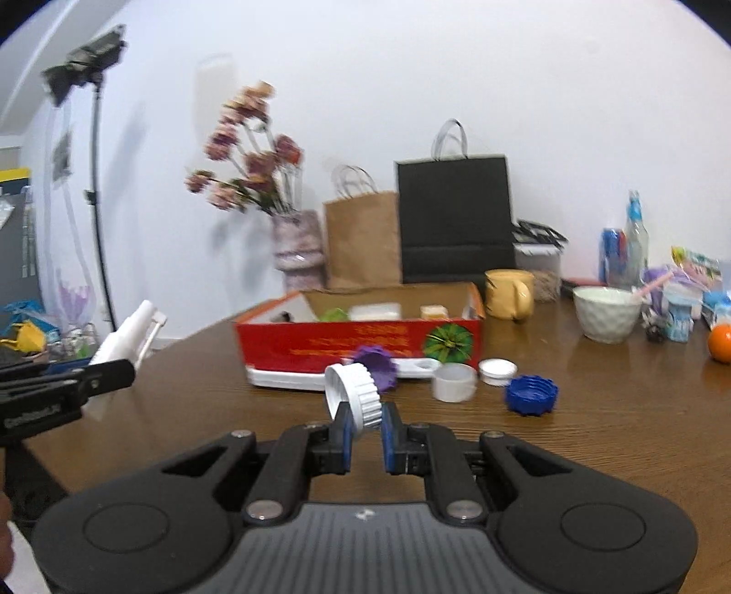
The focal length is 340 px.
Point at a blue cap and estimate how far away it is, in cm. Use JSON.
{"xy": [529, 395], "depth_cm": 31.0}
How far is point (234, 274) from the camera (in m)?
1.062
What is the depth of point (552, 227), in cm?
72.6
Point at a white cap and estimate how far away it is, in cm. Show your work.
Location: (351, 384)
Opposite edges: (341, 364), (363, 431)
Apparent size = √((363 − 341)² + (431 − 364)²) = 71 px
True size ≈ 3.1 cm
Depth = focal length × true size ÷ apparent size = 340 × 3.1 ÷ 71 = 14.8 cm
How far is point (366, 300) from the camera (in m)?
0.636
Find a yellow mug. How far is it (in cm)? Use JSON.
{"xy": [508, 291], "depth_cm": 57.7}
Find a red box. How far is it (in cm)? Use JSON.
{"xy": [305, 345], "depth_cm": 43.4}
